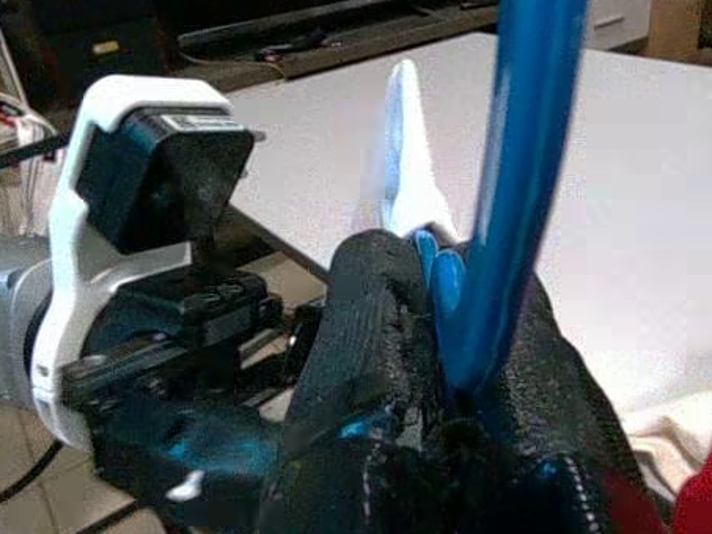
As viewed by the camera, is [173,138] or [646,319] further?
[646,319]

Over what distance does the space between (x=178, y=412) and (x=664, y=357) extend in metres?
0.31

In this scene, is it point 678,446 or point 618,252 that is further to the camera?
point 618,252

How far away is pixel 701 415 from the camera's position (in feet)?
0.92

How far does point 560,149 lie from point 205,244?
171 millimetres

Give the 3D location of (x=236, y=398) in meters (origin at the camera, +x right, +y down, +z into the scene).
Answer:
(-0.034, 0.037, 0.184)

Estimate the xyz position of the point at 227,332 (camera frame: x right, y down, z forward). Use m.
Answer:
(-0.036, 0.018, 0.178)

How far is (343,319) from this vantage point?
71 mm

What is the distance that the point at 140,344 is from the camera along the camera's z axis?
0.17 meters

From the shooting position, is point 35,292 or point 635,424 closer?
point 35,292

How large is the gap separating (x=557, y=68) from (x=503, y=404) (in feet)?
0.10

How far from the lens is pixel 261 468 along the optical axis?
0.13 metres

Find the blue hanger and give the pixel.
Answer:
(525, 82)

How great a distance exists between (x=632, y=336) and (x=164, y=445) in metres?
0.32

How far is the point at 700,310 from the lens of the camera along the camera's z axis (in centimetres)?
39.5

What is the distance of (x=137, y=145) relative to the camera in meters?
0.15

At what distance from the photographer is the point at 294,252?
0.50 metres

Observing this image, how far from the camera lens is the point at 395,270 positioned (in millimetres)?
79
